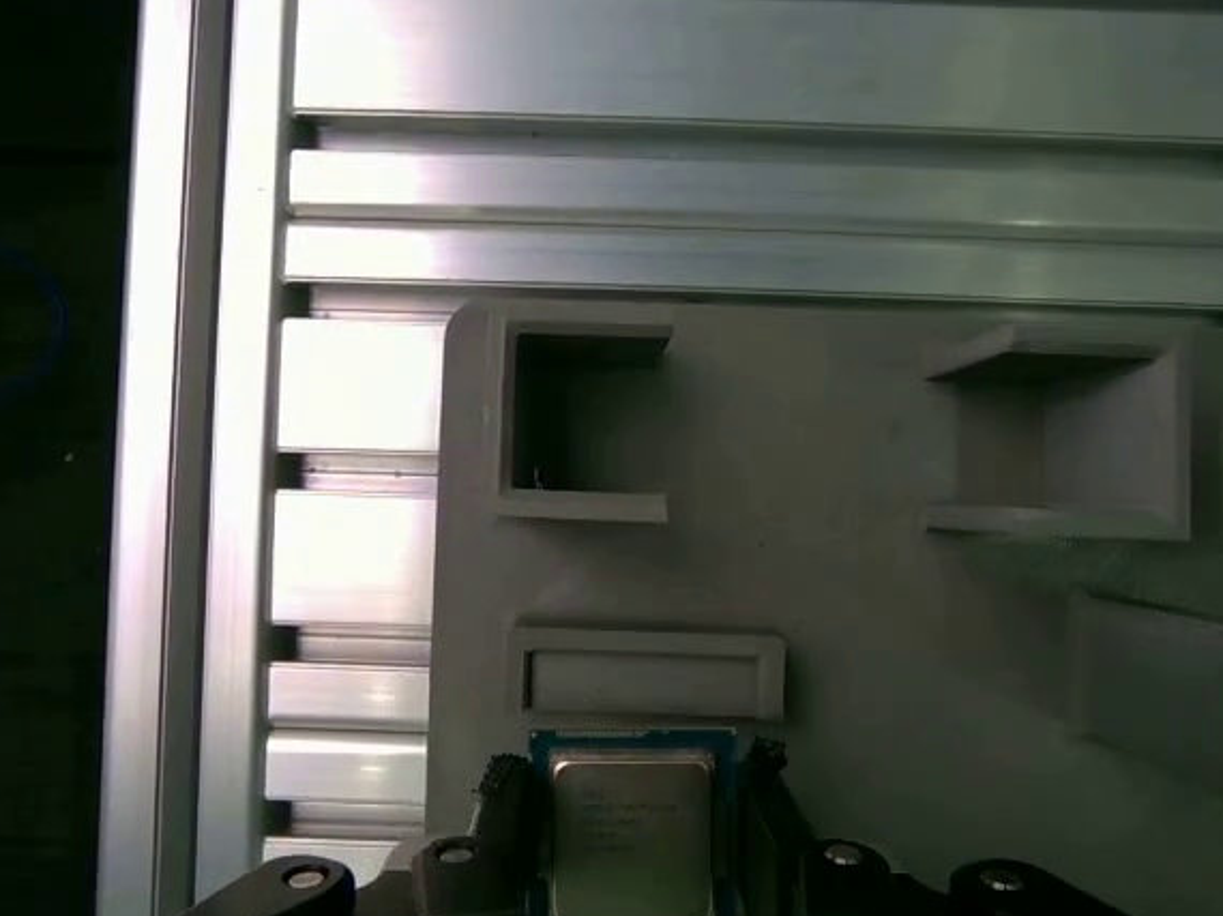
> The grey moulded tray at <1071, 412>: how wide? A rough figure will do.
0.05 m
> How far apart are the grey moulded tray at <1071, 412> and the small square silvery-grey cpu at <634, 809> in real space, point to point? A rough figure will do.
0.12 m
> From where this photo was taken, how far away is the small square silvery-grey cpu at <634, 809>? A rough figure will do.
0.15 m
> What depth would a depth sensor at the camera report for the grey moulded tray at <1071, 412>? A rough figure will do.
0.18 m
